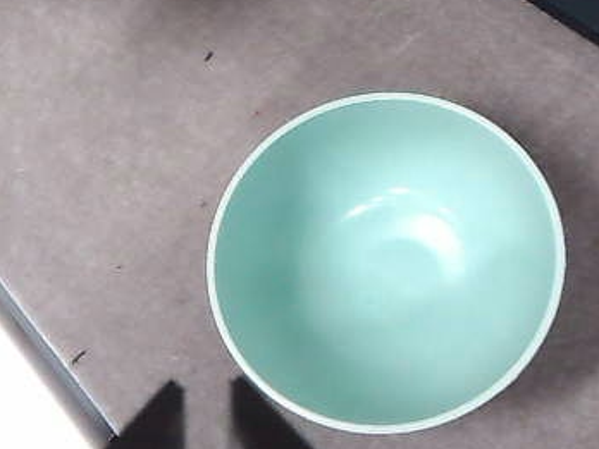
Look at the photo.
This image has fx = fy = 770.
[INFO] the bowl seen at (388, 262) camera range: 31.7 cm
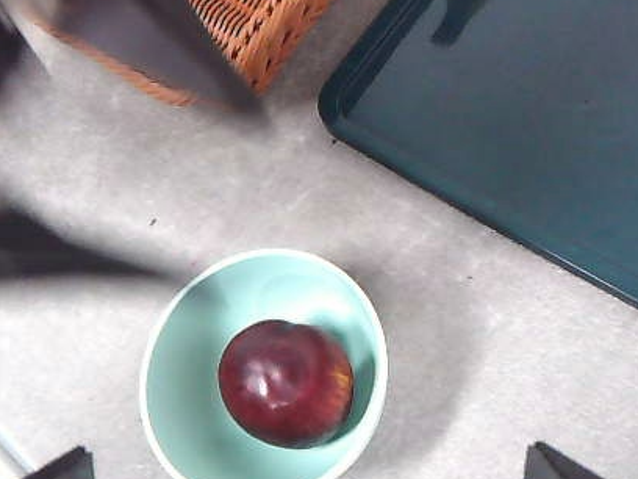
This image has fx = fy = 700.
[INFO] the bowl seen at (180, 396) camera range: 34.5 cm
